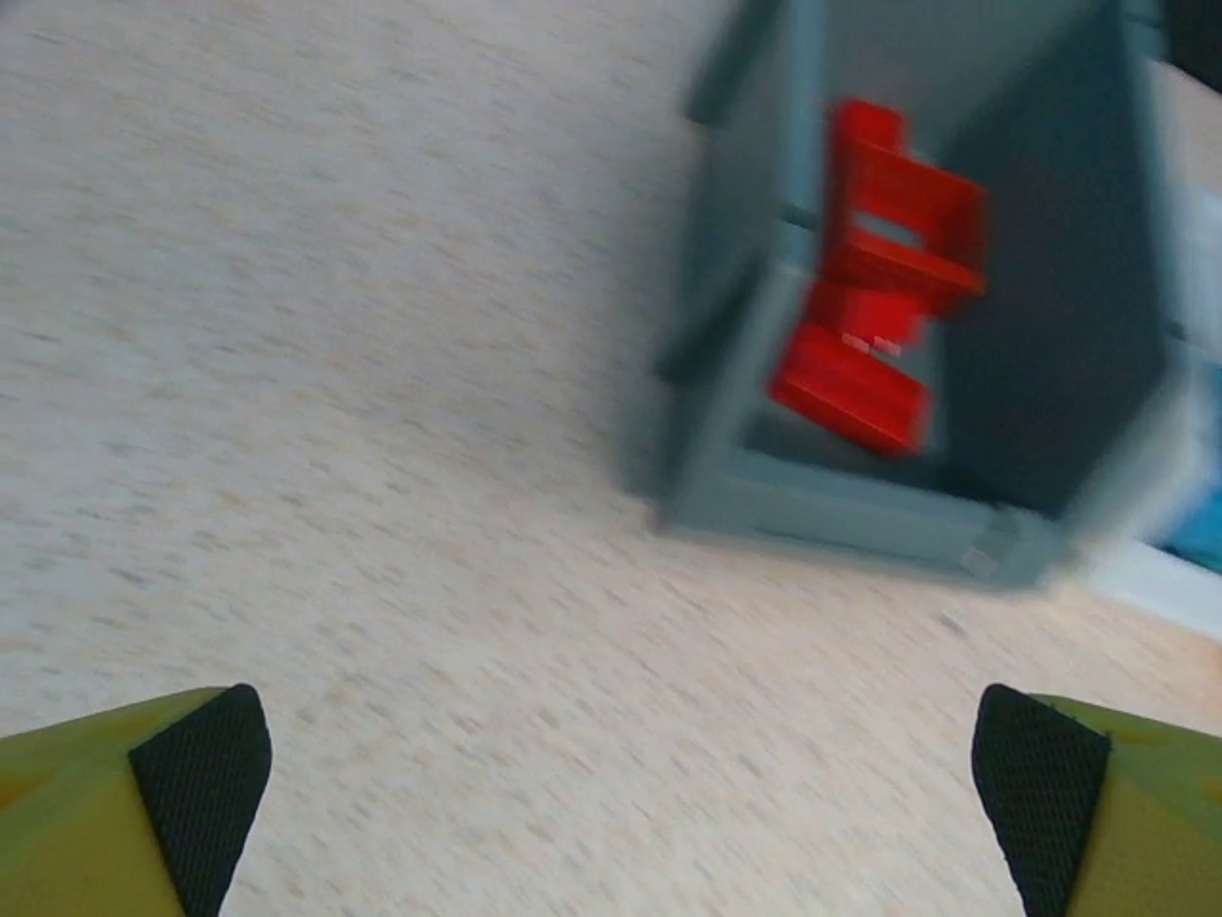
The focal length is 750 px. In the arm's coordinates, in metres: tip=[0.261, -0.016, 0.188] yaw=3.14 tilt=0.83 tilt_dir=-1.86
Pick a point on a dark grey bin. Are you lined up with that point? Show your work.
Dark grey bin: at (1024, 96)
Going straight down, the gripper lands at: (468, 710)
Offset right in the picture ~ 0.220 m
Offset up in the picture ~ 0.259 m
Picture right, in the arm's axes = (cos(yaw), sin(yaw)) = (cos(3.14), sin(3.14)) = (-1.000, 0.002)
Picture up, in the arm's axes = (-sin(yaw), cos(yaw)) = (-0.002, -1.000)
Move = offset right * picture right + offset up * picture up = 0.220 * (-1.000, 0.002) + 0.259 * (-0.002, -1.000) = (-0.221, -0.259) m
Target = tip + move = (0.261, -0.016) + (-0.221, -0.259) = (0.040, -0.275) m
Length of the move = sqrt((-0.221)**2 + (-0.259)**2) = 0.340 m
Lined up (within 0.02 m)? 0.340 >= 0.02, so no
